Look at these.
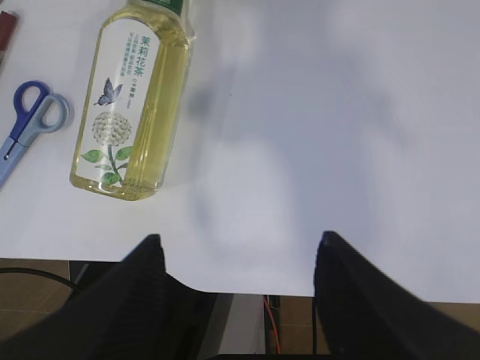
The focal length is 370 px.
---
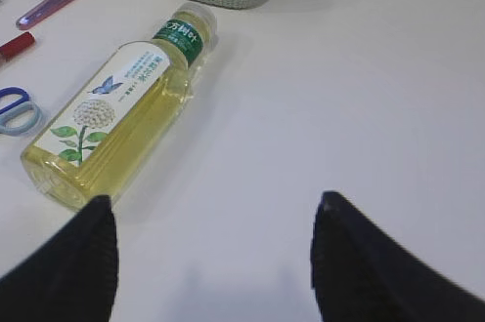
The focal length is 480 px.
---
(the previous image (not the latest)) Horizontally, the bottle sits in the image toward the left.
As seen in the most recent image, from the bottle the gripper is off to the right.
